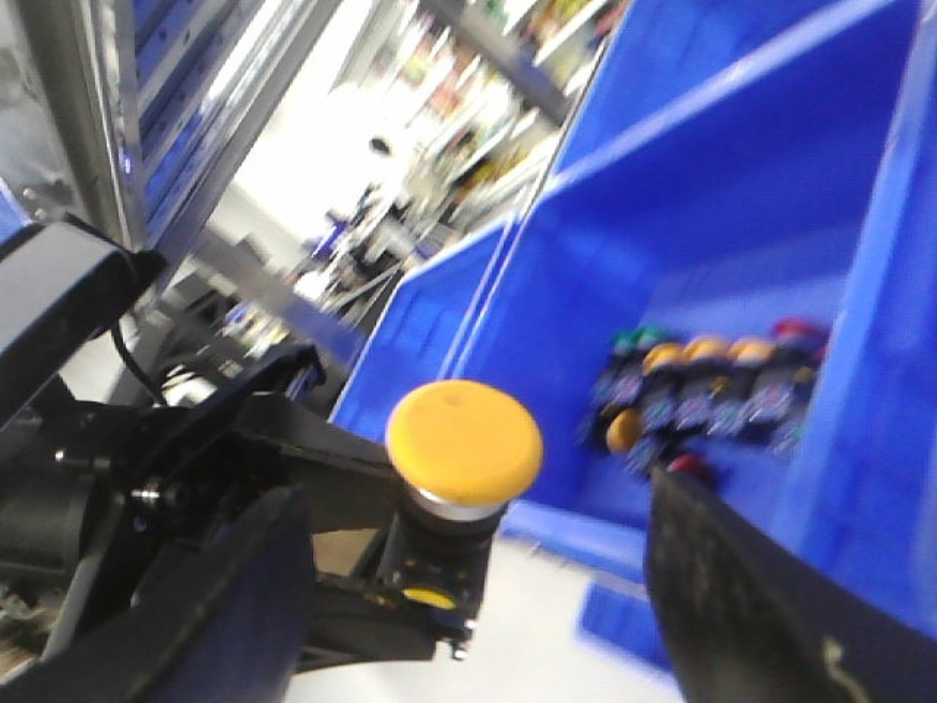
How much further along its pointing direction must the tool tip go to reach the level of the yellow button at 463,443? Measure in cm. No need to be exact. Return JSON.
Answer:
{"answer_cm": 4}
